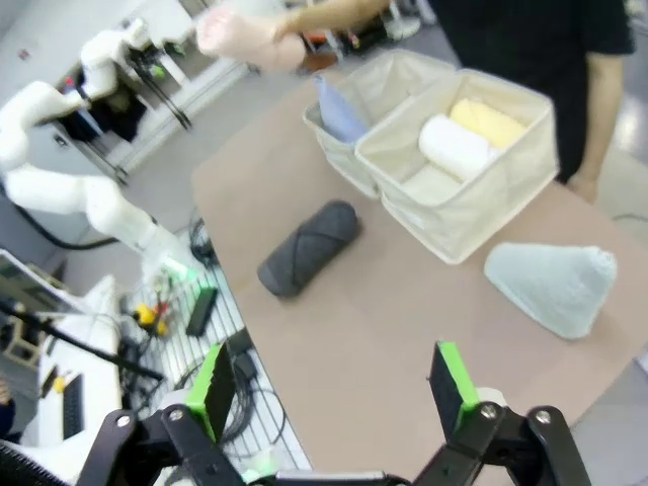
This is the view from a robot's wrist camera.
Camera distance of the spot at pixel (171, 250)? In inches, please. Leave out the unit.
41.5
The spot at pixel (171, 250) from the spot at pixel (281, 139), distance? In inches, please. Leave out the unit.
18.5
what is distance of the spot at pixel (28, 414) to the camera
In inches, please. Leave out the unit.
85.3
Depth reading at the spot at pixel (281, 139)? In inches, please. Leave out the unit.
39.7
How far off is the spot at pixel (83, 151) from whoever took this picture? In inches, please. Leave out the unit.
142.7
